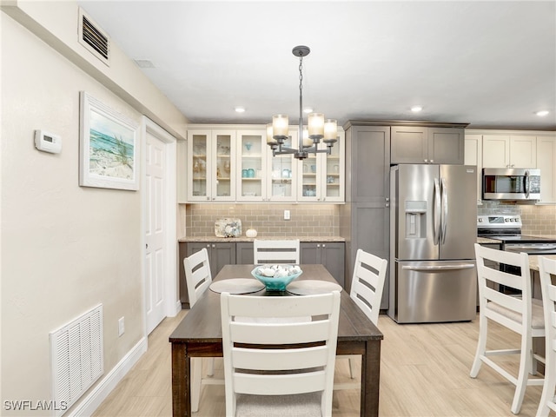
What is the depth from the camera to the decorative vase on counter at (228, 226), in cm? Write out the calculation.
Opposite edges: (214, 227), (241, 227)
Actual size across the view ≈ 37.4 cm
Size in the image = 241 − 214 = 27 px
Focal length ≈ 310 px
Distance from the camera = focal length × actual size ÷ size in the image = 310 × 37.4 ÷ 27 = 429.4 cm
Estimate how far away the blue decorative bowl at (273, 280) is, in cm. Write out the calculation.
Opposite edges: (251, 272), (302, 272)
Actual size across the view ≈ 31.2 cm
Size in the image = 302 − 251 = 51 px
Distance from the camera = focal length × actual size ÷ size in the image = 310 × 31.2 ÷ 51 = 189.6 cm
